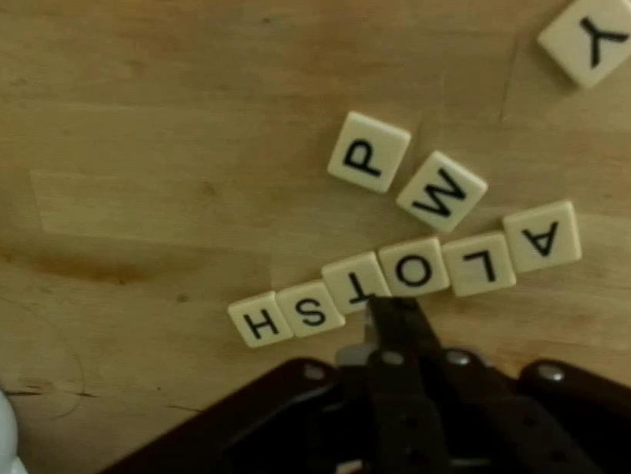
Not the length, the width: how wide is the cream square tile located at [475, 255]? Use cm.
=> 1.8 cm
